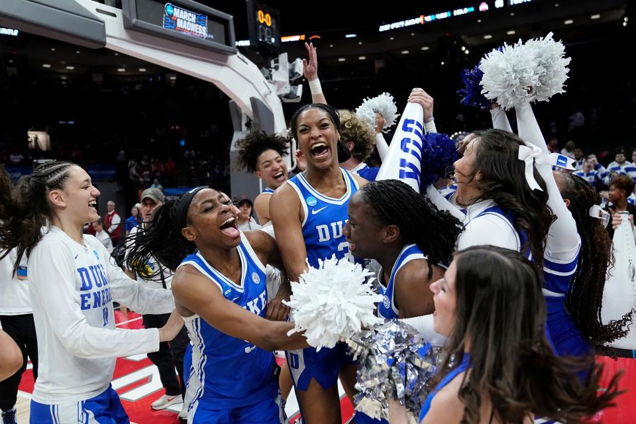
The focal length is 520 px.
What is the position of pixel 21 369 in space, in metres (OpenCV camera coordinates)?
(-2.09, 1.11, 3.64)

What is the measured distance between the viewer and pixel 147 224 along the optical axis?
269 cm

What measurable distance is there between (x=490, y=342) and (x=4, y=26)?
483 cm

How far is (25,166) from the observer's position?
15141mm

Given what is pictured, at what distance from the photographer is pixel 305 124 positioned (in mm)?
2588

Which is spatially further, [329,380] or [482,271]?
[329,380]

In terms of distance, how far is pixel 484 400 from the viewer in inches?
45.8

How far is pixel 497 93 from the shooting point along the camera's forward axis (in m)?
2.19

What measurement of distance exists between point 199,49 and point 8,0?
237 cm

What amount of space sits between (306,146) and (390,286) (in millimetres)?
1006

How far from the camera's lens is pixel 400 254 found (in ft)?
5.96

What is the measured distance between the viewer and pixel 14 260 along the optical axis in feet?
11.9

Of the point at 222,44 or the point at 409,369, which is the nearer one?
the point at 409,369

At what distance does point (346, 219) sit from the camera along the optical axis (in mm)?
2482

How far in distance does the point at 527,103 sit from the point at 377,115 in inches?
57.4

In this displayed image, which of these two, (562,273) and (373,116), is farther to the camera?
(373,116)

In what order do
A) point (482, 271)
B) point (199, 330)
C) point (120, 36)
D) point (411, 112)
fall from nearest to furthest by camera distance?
point (482, 271) < point (199, 330) < point (411, 112) < point (120, 36)

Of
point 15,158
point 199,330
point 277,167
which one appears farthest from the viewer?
point 15,158

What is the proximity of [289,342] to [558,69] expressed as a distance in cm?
158

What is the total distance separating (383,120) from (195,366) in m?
2.10

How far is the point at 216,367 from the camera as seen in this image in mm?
2199

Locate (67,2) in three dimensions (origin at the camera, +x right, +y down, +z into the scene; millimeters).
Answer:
(-2271, -1904, 4691)

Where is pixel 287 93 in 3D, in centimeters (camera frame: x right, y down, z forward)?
(-50, -192, 838)
